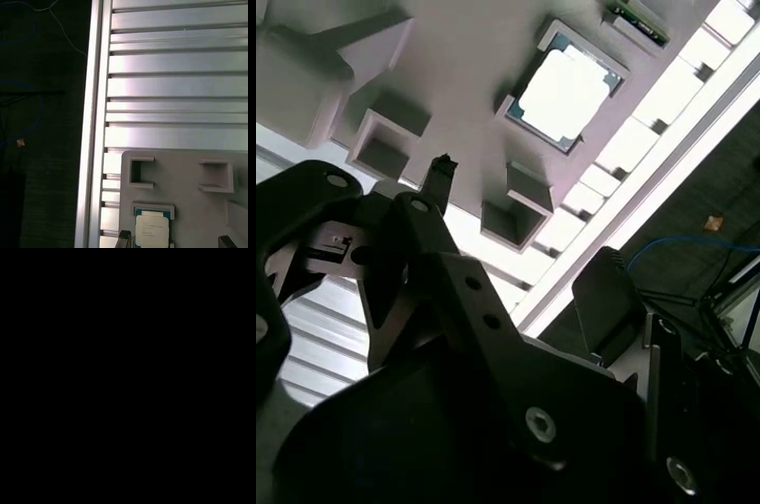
1. Measure how far the cpu at x=566, y=88 and the spot at x=605, y=331 are from each other. (in mm) Tell me briefly.
Looks like 164 mm.
2. Which lies at the greater depth: the spot at x=333, y=300 or the cpu at x=566, y=88? Tell me briefly.
Probably the spot at x=333, y=300.
3. farther from camera: the spot at x=481, y=154 or the spot at x=300, y=311? Answer in a sentence.
The spot at x=300, y=311 sits farther back.
4. Find the distance between the spot at x=700, y=178 and the camera. (in mm) Tell me briefly.
Looks like 1137 mm.
